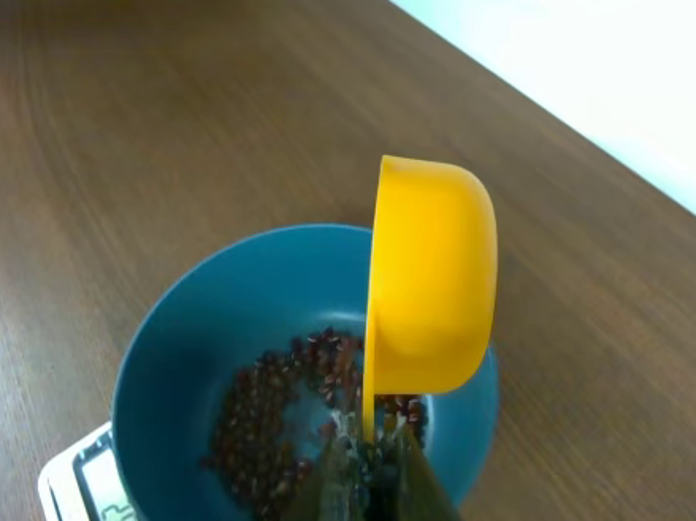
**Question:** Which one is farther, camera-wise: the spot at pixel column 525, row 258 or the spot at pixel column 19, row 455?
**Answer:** spot at pixel column 525, row 258

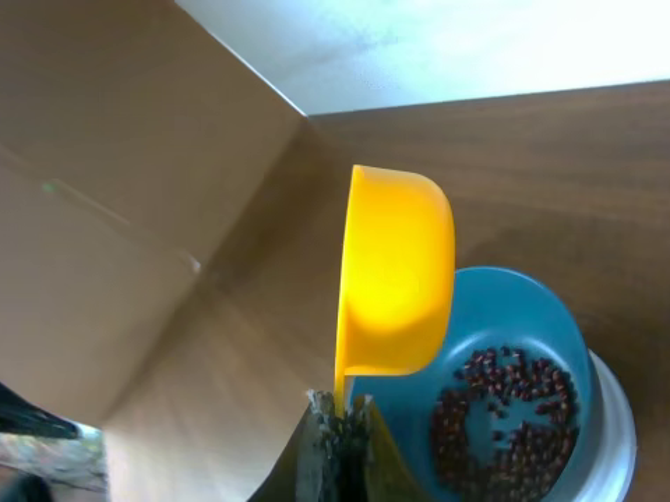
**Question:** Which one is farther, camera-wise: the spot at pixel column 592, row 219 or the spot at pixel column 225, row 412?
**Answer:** spot at pixel column 225, row 412

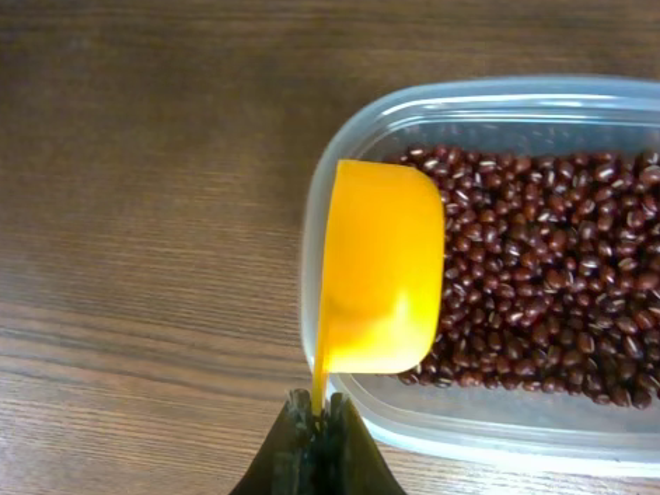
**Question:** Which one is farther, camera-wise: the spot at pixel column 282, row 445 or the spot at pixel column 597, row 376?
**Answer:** spot at pixel column 597, row 376

